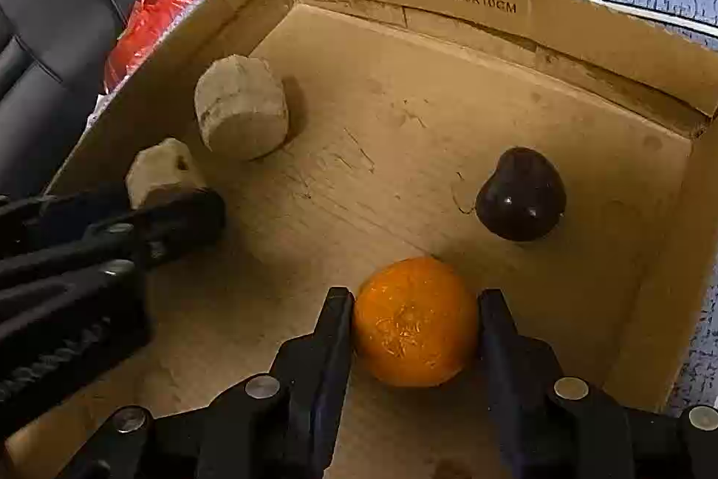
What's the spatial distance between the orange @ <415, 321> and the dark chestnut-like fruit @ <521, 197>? 5 centimeters
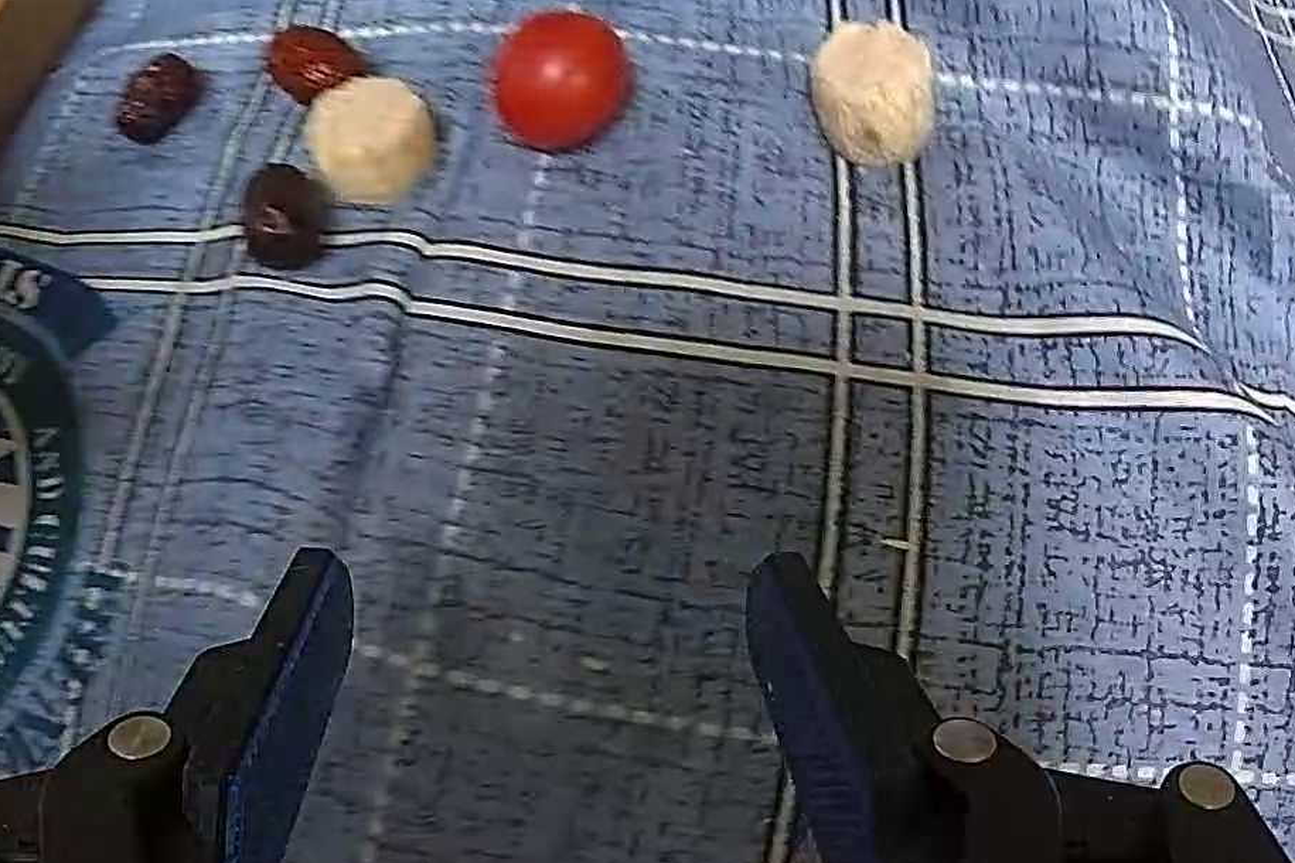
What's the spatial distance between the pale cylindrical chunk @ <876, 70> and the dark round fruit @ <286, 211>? 13 centimeters
